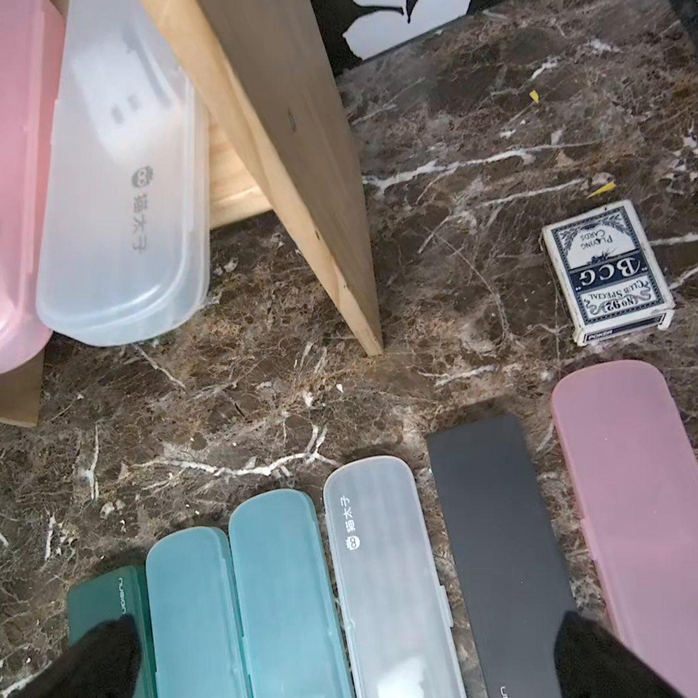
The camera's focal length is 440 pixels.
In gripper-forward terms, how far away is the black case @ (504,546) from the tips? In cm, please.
Something like 16.6 centimetres.
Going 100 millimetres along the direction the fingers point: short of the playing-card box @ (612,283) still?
Yes.
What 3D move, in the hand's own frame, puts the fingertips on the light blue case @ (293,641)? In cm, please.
In the end effector's own frame, reaching the light blue case @ (293,641) takes a move of 3.9 centimetres to the left, 22.6 centimetres down and 15.8 centimetres forward.
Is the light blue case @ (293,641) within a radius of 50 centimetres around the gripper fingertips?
Yes.
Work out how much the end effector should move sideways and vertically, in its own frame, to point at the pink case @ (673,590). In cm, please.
The alignment correction needed for the pink case @ (673,590) in the gripper's frame is 21.1 centimetres to the right and 14.3 centimetres down.
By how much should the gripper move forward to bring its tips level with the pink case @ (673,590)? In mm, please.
Close to 134 millimetres.
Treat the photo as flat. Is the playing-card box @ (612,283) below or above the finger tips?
In the photo, the playing-card box @ (612,283) is above the finger tips.
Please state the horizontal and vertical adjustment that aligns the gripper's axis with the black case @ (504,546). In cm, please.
To line the gripper up with the black case @ (504,546) in its own frame, it should move 11.3 centimetres to the right and 14.1 centimetres down.
